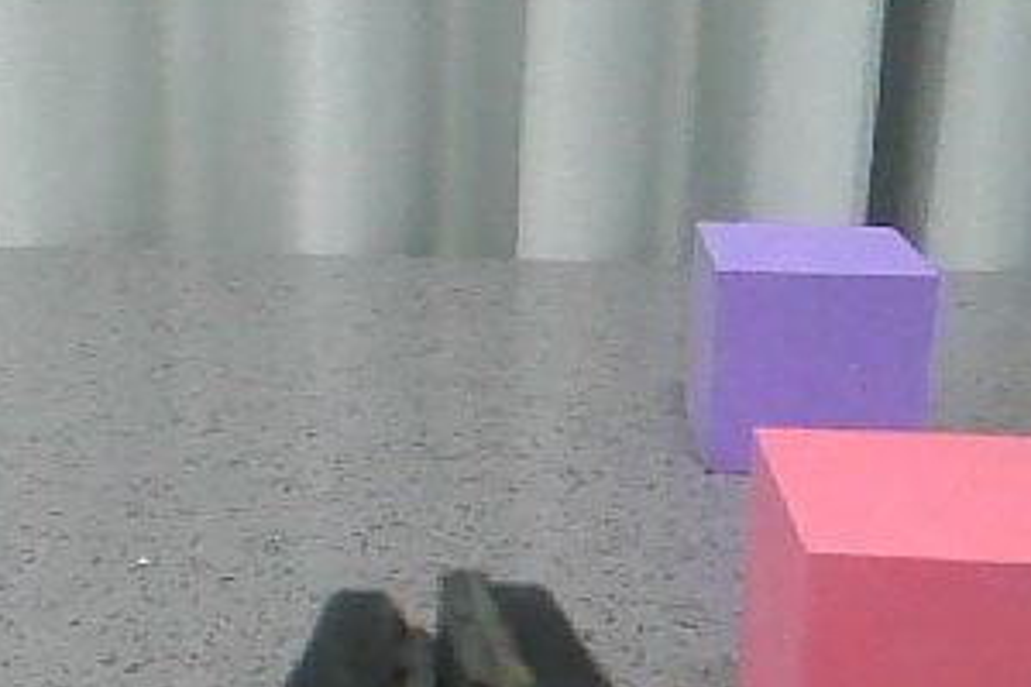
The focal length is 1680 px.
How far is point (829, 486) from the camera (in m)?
0.307
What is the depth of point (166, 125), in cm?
74.3
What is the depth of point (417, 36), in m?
0.720
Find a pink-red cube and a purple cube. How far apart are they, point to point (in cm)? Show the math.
Pink-red cube: pixel (957, 599), depth ≈ 27.9 cm
Purple cube: pixel (812, 324), depth ≈ 46.9 cm
Gap across the image ≈ 4.8 cm
Depth gap = 46.9 - 27.9 = 19.0 cm
Distance = √(gap across the image² + depth gap²) = √(4.8² + 19.0²) = 19.6 cm
